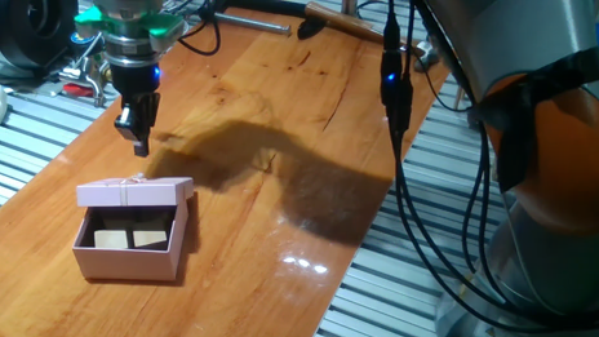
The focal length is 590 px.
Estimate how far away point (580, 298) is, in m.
0.65
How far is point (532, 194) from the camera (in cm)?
52.4
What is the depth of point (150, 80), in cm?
91.0
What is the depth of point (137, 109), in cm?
93.9
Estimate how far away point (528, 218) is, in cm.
54.3
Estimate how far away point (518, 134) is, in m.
0.52
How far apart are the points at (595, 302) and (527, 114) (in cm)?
27.0
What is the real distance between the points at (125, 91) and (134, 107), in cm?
3.0
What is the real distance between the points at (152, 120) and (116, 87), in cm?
10.5
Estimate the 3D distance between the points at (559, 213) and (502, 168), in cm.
6.4
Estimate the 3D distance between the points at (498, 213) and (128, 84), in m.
0.56
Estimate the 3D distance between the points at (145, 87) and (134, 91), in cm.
1.7
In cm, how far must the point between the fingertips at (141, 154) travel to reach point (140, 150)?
2.5
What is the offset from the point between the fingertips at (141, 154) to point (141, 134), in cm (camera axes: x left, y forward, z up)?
-0.9, -4.7, 2.6
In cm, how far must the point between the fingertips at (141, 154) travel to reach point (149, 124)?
5.6
